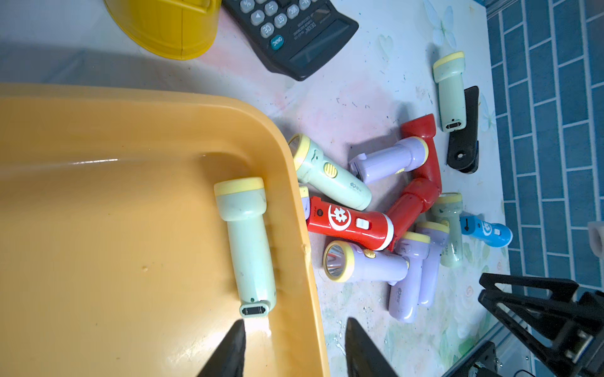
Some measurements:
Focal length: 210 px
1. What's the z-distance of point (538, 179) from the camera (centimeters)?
51
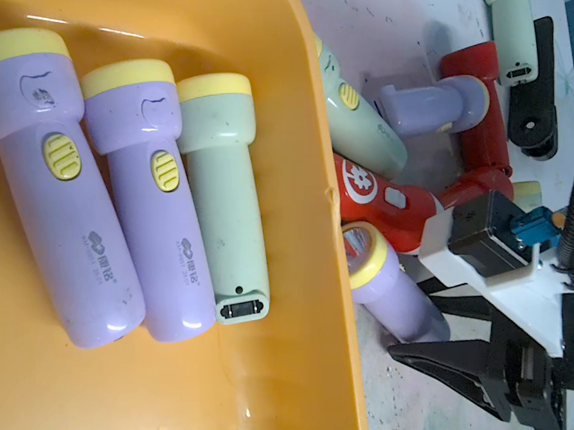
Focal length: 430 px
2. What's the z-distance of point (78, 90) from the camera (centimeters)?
17
